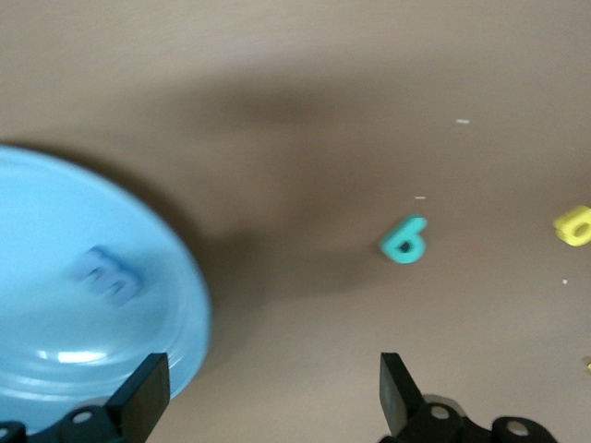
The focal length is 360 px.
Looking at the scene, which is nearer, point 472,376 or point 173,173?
point 173,173

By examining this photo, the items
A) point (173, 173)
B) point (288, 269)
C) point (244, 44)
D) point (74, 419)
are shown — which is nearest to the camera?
point (74, 419)

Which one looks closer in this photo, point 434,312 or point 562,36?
point 562,36

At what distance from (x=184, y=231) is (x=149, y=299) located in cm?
5.1

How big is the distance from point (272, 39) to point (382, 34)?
0.186 ft

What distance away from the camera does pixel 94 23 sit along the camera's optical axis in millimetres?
166

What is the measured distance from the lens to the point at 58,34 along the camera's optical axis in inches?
6.53

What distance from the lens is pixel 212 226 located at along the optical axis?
217 mm

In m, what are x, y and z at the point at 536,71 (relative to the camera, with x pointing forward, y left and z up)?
(0.201, -0.135, 0.087)

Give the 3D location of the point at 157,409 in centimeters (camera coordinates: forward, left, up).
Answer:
(13.8, 5.5, -7.1)

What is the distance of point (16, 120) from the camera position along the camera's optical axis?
179 millimetres

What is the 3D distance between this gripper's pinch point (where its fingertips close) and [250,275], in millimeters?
80

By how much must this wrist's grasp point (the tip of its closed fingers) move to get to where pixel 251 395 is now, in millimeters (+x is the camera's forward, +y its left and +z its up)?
(121, 27, -74)

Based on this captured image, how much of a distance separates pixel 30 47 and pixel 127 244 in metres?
0.11

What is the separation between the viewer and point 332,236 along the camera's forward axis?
0.23 meters

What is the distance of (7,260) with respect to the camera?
204 millimetres

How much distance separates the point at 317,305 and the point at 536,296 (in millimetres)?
176

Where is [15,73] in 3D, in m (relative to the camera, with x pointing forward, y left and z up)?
(0.170, 0.136, 0.073)

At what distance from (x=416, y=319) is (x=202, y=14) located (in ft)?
0.80

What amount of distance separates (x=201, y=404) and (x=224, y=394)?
0.02m

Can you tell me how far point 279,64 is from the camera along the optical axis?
18.3 cm

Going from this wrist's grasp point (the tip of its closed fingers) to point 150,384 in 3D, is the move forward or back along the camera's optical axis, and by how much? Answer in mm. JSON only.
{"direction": "back", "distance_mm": 34}

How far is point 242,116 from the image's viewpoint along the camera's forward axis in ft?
0.63

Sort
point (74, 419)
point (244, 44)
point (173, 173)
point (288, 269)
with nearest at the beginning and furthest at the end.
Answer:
point (74, 419) → point (244, 44) → point (173, 173) → point (288, 269)

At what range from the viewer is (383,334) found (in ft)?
0.90

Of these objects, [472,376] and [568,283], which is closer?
[568,283]

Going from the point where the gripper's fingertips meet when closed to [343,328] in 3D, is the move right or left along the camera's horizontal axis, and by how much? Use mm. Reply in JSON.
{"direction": "right", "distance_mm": 44}
